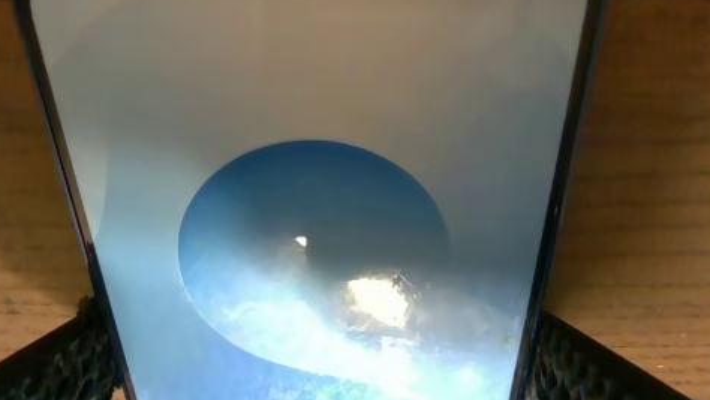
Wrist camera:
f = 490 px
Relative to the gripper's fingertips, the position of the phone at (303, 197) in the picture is higher.
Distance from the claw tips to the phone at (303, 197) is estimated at 0.04 metres.
